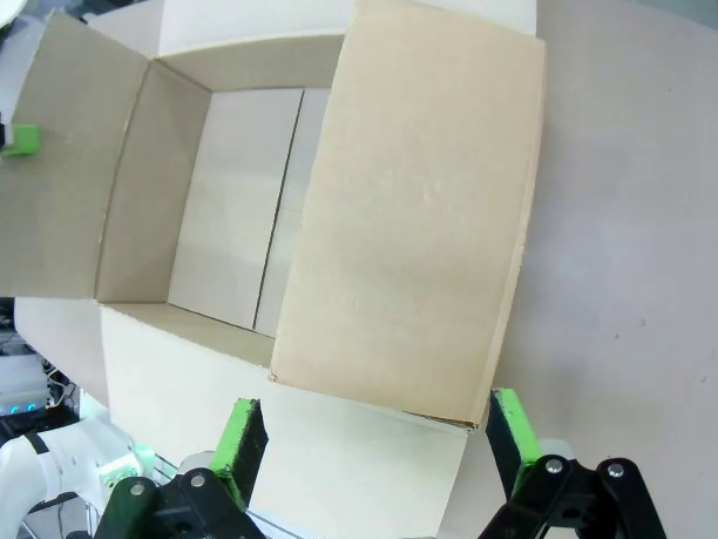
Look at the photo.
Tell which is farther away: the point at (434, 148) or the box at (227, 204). I'd go with the box at (227, 204).
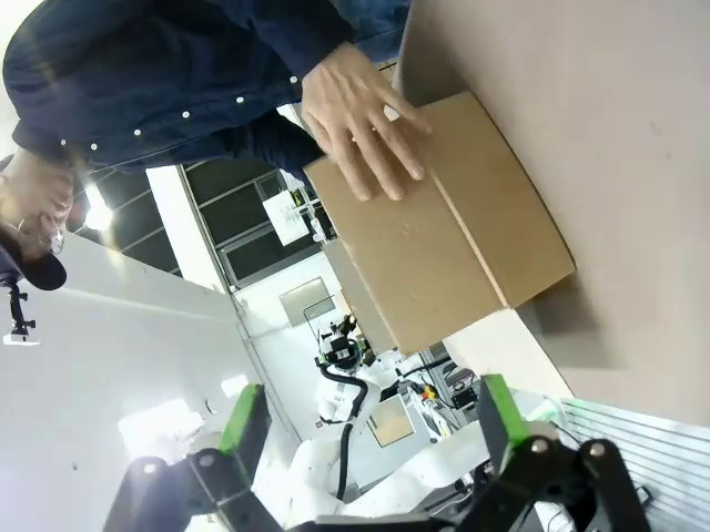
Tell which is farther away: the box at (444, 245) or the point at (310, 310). I'd go with the point at (310, 310).
